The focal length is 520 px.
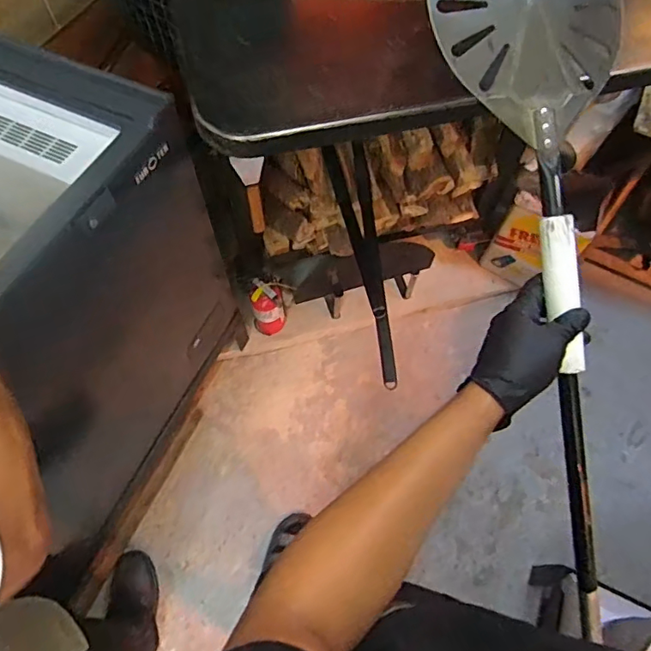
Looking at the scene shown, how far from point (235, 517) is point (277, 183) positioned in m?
0.916

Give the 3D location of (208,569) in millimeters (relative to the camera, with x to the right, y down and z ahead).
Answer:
(-309, 634, 1454)

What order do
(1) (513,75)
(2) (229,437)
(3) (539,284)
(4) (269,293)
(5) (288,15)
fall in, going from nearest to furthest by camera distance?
1. (1) (513,75)
2. (3) (539,284)
3. (5) (288,15)
4. (4) (269,293)
5. (2) (229,437)

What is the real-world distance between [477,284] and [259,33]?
1.192 m

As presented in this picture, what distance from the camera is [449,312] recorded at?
1690 millimetres

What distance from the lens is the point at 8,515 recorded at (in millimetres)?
434

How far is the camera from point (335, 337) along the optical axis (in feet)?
5.582

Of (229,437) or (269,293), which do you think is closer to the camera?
(269,293)

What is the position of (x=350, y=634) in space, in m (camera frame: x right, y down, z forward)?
(0.017, 0.220, 0.405)

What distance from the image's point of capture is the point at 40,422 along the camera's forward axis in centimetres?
135.5

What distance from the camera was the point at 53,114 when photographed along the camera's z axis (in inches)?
34.18

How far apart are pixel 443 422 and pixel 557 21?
1.320 feet

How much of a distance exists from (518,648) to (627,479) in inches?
56.76

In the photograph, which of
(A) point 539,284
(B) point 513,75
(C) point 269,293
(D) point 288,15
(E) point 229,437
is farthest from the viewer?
(E) point 229,437

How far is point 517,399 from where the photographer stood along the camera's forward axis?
18.17 inches

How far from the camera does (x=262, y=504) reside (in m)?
1.517

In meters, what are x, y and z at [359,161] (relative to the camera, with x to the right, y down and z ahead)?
(0.085, -0.413, 1.271)

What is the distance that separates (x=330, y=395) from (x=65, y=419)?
0.745m

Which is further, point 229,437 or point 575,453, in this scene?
point 229,437

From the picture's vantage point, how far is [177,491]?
1509mm

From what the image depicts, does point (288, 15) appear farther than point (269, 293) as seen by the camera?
No

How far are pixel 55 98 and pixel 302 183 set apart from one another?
580 mm

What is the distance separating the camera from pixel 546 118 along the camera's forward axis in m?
0.492
